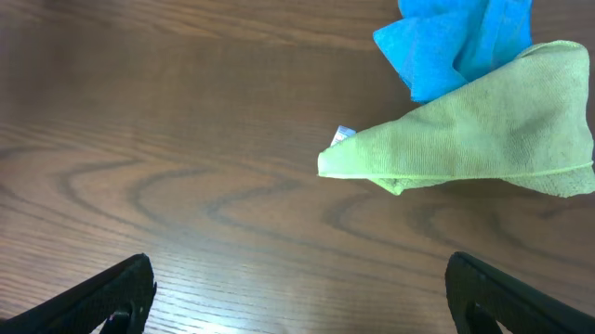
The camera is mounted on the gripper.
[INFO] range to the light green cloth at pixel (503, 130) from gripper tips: 29.9 centimetres.
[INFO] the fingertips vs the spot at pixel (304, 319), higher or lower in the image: Higher.
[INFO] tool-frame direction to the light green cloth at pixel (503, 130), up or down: Down.
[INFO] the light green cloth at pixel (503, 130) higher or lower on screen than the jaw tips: Higher.
